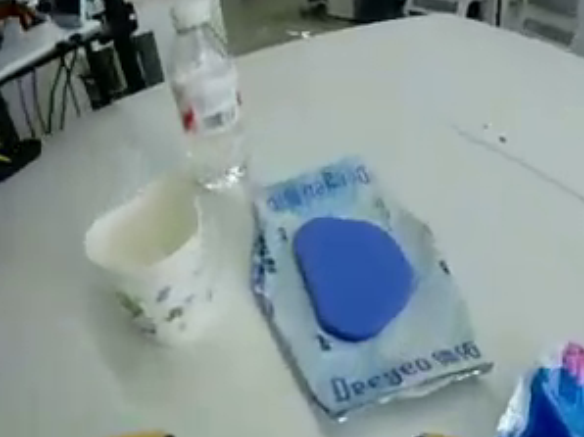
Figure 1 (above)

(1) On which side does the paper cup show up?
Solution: Left.
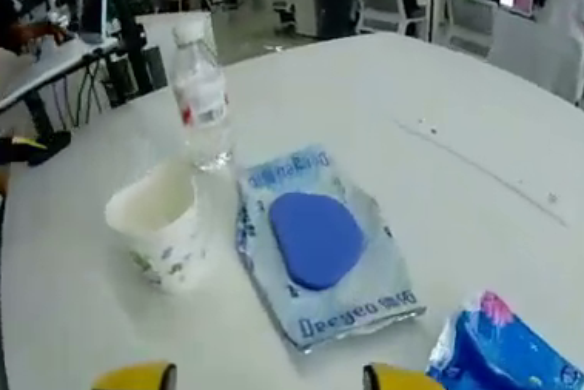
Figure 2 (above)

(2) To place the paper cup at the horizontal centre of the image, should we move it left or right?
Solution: Right.
